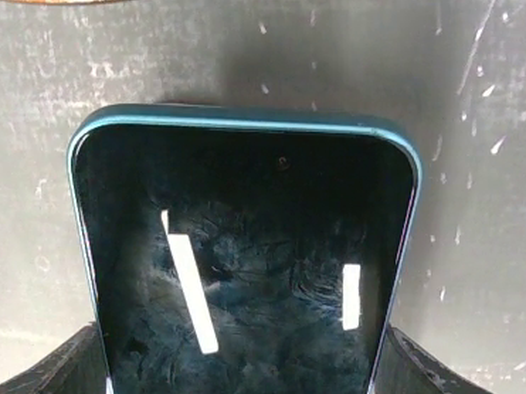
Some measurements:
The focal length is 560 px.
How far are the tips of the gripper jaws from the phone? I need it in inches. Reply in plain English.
Looks like 1.1 inches.
